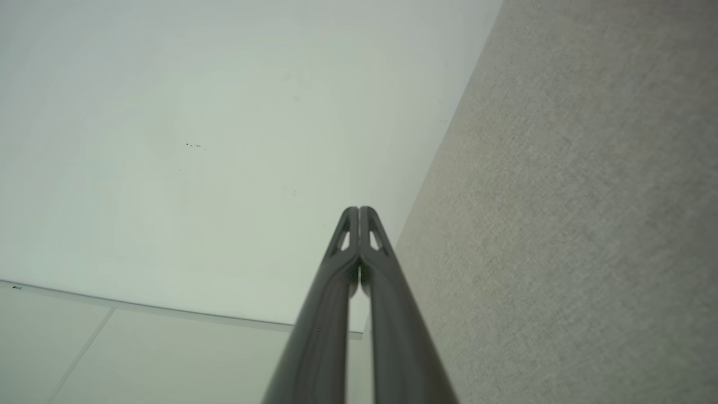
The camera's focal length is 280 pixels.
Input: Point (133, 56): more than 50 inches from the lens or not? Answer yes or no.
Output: no
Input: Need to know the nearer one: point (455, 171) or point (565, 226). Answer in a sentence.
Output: Of point (455, 171) and point (565, 226), the shallower in depth is point (565, 226).
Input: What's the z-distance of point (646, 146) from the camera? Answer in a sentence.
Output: The camera's distance to point (646, 146) comes out to 5.1 inches.
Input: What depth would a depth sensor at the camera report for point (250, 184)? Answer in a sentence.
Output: The estimated depth of point (250, 184) from the camera is 28.6 inches.
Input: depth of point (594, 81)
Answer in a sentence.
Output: In camera coordinates, point (594, 81) has a depth of 6.4 inches.
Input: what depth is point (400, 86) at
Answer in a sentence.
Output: Point (400, 86) lies at roughly 22.3 inches from the camera.
